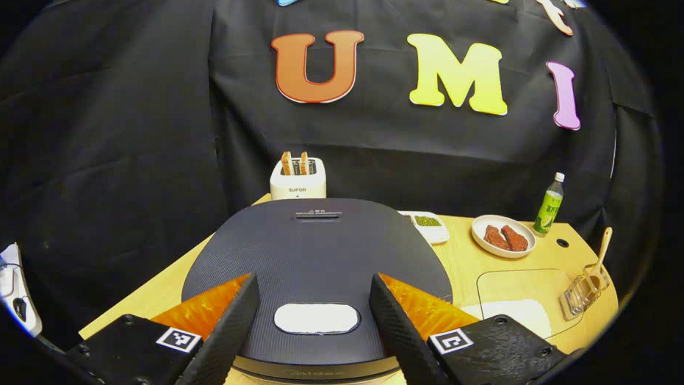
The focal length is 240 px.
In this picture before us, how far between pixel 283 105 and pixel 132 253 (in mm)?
827

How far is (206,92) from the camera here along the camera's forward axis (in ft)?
2.28

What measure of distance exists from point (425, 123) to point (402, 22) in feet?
1.40

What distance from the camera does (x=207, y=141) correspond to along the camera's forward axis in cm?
76.4

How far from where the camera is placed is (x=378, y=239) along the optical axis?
0.21 metres

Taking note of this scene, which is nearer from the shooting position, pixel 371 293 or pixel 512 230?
pixel 371 293

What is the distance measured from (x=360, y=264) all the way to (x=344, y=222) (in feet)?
0.21

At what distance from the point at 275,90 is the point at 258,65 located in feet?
0.44

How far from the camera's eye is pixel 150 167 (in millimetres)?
585

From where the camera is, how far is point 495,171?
71.1 centimetres

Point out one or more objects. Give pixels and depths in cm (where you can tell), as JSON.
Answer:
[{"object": "chopstick holder", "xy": [582, 292]}, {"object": "pale button", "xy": [316, 318], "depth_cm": 12.4}, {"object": "wooden spoon", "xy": [603, 249]}, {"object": "rice cooker", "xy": [314, 264], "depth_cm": 17.5}, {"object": "tabletop", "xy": [509, 272], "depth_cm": 40.3}]

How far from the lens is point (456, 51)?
0.60m

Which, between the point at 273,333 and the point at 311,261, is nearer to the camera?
the point at 273,333

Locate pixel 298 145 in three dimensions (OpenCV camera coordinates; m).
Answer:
(-0.151, -0.186, 0.794)

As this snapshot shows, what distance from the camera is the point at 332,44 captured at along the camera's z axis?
64.7 cm

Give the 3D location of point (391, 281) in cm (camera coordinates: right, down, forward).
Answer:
(3.3, 6.5, 14.0)

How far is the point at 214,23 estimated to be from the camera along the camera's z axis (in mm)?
592

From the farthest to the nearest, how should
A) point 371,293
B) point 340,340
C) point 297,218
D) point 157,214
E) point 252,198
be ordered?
point 252,198, point 157,214, point 297,218, point 371,293, point 340,340
